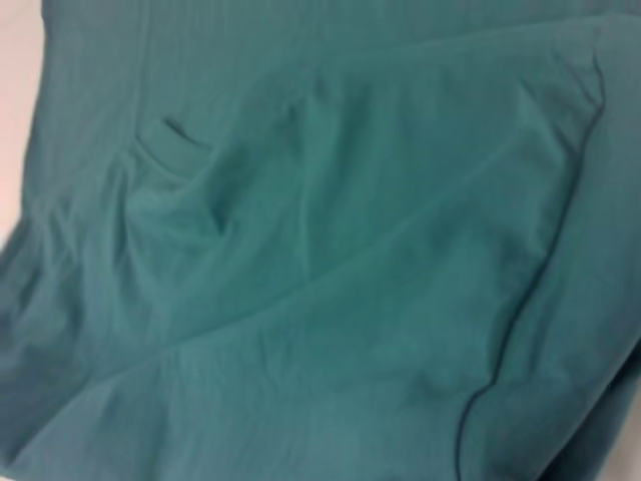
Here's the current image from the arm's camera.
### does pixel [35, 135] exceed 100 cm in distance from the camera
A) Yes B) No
B

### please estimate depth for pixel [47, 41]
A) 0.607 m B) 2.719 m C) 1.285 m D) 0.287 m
A

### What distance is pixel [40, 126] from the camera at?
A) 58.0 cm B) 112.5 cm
A

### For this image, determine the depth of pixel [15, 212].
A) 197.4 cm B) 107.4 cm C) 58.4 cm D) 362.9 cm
C

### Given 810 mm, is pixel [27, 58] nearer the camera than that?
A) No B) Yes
B

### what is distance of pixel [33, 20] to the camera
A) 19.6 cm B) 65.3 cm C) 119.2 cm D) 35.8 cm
B

